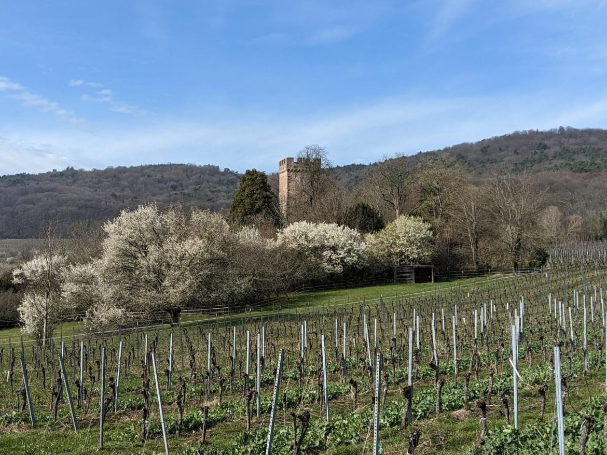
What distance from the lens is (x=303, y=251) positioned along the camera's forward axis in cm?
4197

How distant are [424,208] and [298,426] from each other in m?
42.4

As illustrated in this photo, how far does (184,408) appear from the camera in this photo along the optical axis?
10.7 meters

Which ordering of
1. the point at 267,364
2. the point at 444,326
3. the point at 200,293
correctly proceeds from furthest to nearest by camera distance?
the point at 200,293 > the point at 444,326 > the point at 267,364

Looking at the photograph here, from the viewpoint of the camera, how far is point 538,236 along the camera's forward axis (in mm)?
44100

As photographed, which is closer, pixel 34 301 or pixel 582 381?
pixel 582 381

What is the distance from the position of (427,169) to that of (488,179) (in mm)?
6180

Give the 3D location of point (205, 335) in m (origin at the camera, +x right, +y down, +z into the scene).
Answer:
(-3.55, 3.88, 20.16)

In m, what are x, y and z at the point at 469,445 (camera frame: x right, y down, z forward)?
(2.06, 2.71, 7.01)

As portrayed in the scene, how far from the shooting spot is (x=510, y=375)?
1100 centimetres

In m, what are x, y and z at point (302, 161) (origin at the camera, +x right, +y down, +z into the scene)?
(-0.16, -6.57, 56.36)

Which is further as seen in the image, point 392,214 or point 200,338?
point 392,214

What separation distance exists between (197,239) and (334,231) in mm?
17172

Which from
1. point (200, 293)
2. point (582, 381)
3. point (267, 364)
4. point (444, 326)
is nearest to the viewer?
point (582, 381)

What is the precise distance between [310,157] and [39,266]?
29326mm

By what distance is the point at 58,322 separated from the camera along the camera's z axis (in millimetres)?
28828

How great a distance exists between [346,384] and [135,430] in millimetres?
4610

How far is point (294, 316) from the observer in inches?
1015

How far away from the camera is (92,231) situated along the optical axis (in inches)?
1797

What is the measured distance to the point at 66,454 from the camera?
8149mm

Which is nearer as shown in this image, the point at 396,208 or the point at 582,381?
the point at 582,381

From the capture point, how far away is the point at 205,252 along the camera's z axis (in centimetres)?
2758

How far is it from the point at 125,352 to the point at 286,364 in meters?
6.39
